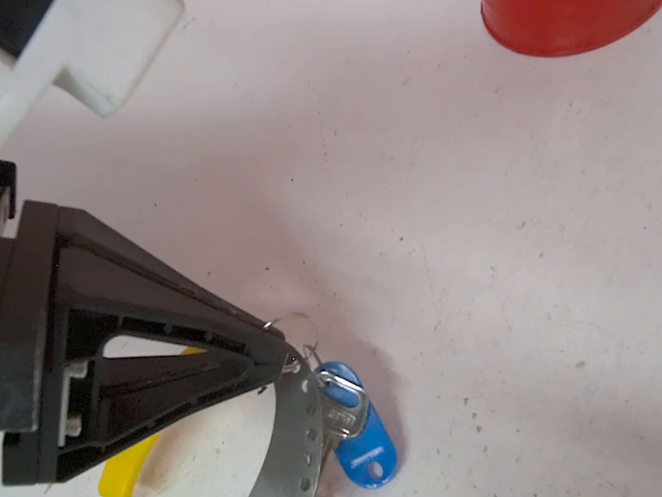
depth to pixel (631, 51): 260 millimetres
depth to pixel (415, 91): 303 millimetres
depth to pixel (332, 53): 347 millimetres
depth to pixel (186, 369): 183 millimetres
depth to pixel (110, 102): 121 millimetres
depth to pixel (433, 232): 253 millimetres
